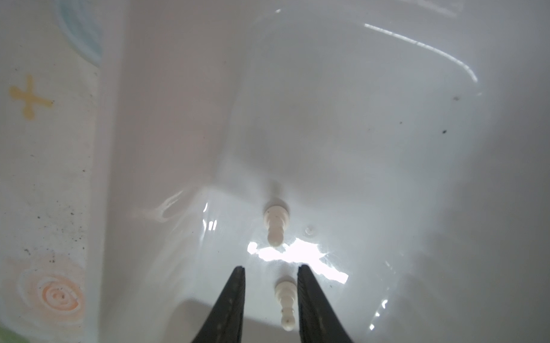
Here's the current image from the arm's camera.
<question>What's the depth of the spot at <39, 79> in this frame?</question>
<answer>about 0.111 meters</answer>
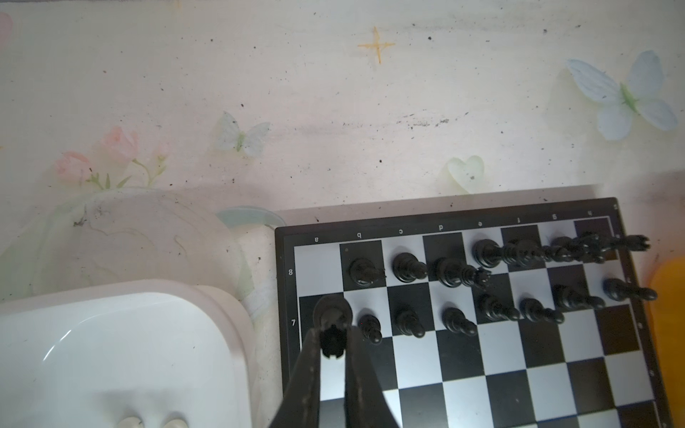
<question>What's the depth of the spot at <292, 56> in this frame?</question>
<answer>about 0.217 meters</answer>
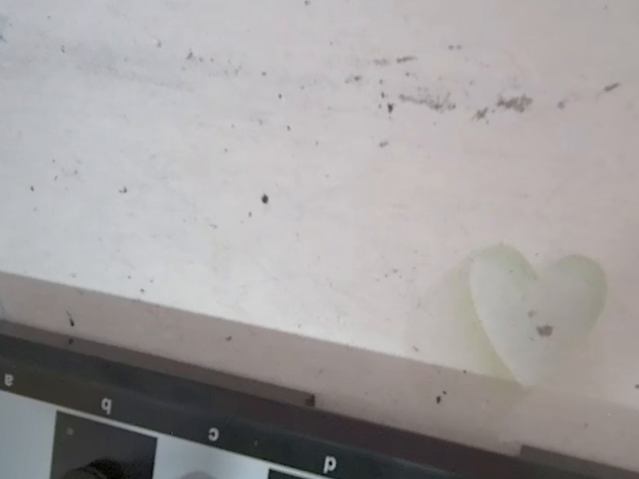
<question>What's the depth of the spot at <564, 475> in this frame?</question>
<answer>about 0.108 meters</answer>
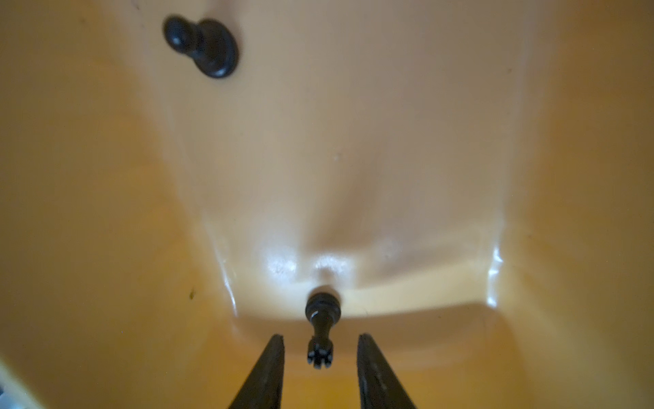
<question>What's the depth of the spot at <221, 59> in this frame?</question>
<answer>about 0.074 meters</answer>
